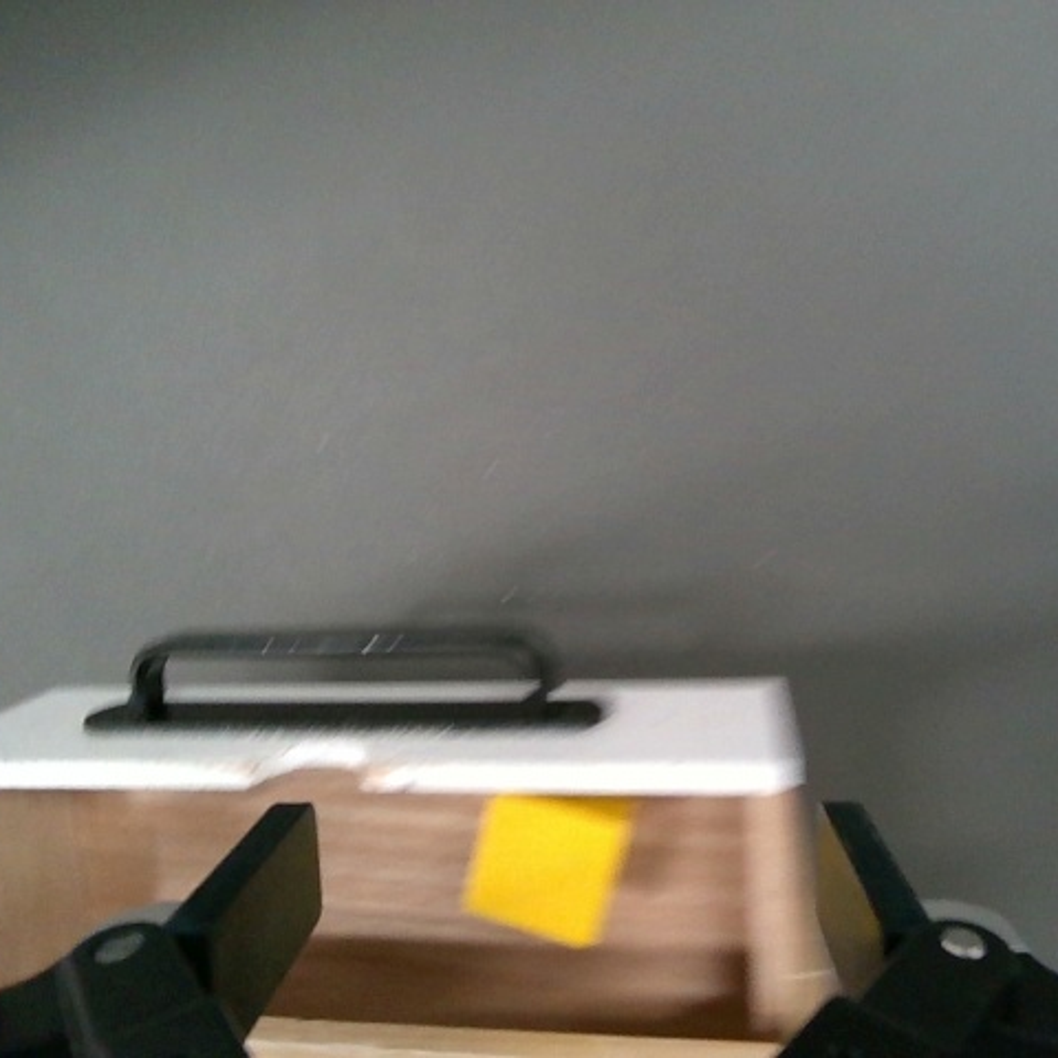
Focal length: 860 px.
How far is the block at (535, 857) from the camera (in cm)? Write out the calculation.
Physical span: about 5.2 cm
Edge pixels: (476, 842), (617, 878)
Span in pixels = sqrt((617 - 476)^2 + (878 - 842)^2) = 146 px
Depth = focal length * physical span / span in pixels = 860 * 5.2 / 146 = 30.6 cm
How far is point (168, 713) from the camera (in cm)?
31.8
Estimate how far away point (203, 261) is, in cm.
44.4
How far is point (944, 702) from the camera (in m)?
0.45
